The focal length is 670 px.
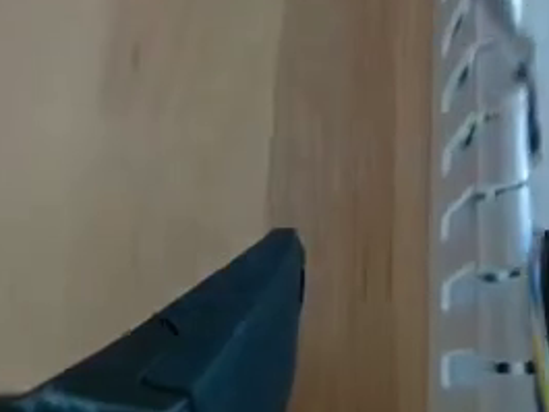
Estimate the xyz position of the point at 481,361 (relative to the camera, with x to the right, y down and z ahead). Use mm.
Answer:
(34, 25, 108)

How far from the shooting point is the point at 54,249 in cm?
14.4

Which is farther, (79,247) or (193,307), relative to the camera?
(79,247)

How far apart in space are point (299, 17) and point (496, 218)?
3.01 inches

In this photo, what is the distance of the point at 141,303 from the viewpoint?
0.468ft

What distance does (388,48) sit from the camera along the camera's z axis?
0.160m

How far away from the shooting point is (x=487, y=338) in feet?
0.350

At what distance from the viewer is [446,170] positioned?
0.149m

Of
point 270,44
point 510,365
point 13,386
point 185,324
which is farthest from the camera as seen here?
point 270,44

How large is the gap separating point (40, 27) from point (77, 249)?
5.2cm

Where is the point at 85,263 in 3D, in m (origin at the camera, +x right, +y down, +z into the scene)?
(-0.037, 0.011, 0.144)

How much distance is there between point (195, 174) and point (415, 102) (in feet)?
0.176

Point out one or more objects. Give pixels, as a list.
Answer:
- thin strand (539,375)

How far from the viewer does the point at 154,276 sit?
144 millimetres

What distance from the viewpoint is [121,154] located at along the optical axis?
5.90 inches

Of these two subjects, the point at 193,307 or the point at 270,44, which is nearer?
the point at 193,307

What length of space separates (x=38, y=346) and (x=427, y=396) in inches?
3.07

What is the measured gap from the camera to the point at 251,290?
8.1 cm
